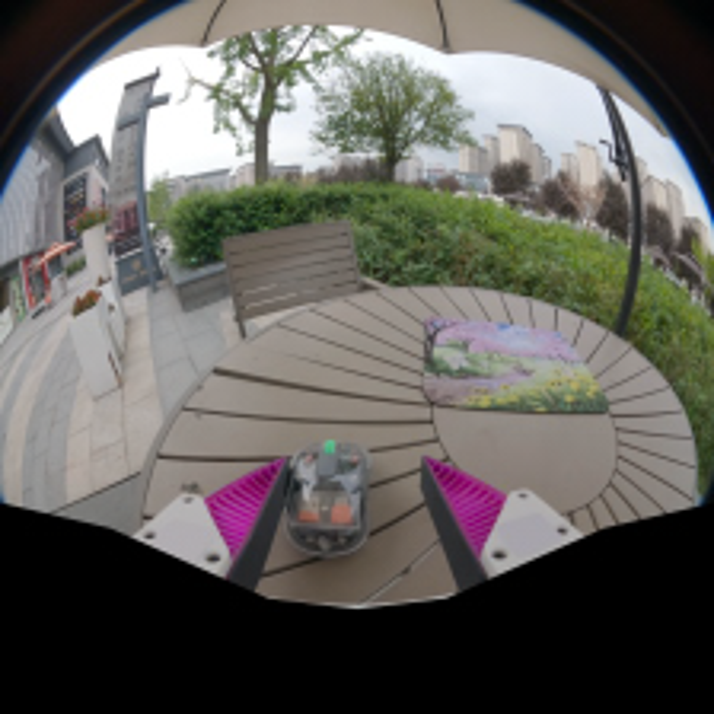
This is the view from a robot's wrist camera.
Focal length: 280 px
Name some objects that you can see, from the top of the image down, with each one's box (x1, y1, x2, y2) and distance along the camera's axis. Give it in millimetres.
- green tree: [147, 172, 172, 230]; 3468 mm
- brown slatted chair: [223, 223, 379, 338]; 958 mm
- colorful floral placemat: [424, 316, 609, 414]; 343 mm

